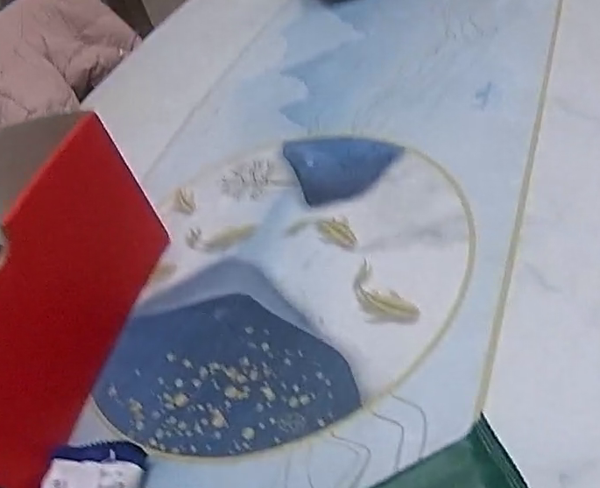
The distance between the lens and the spot at (158, 232) is 0.414 metres.
Of the spot at (443, 106) and the spot at (204, 107), the one farther from the camera is the spot at (204, 107).
distance from the spot at (576, 267) to the spot at (443, 106) is roughly 0.176 metres
